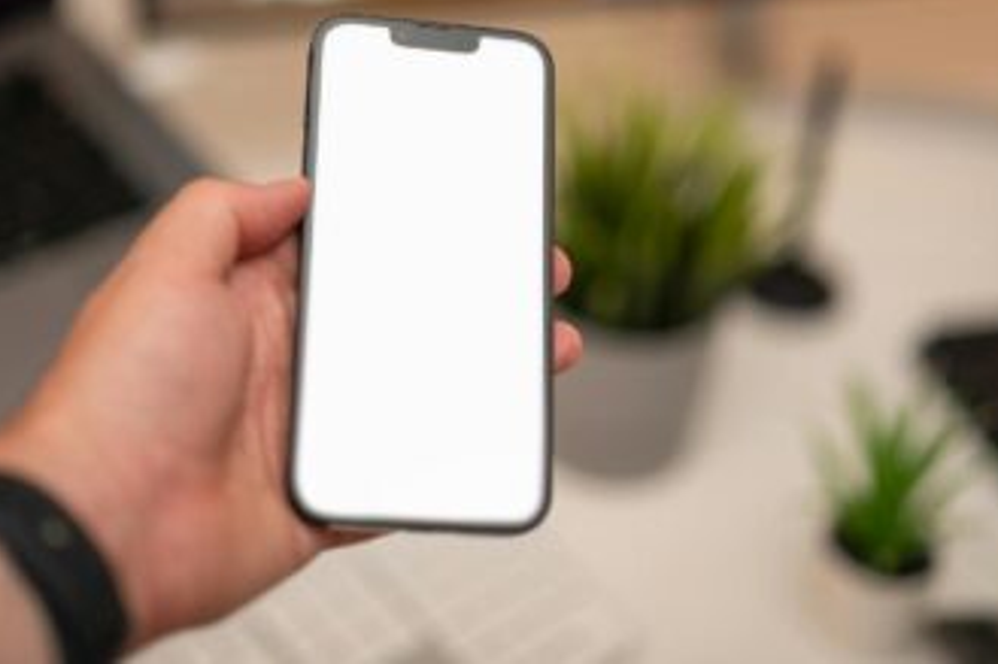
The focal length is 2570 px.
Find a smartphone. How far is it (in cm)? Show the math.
Location: (423, 280)
Edge pixels: (423, 529), (429, 25)
Size in the image = sqrt((429 - 423)**2 + (529 - 25)**2) = 504 px
True size ~ 15.4 cm
Depth = focal length * true size / size in the image = 2570 * 15.4 / 504 = 78.5 cm
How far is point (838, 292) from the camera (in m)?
1.060
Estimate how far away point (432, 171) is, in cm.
80.1
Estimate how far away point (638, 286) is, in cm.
92.4
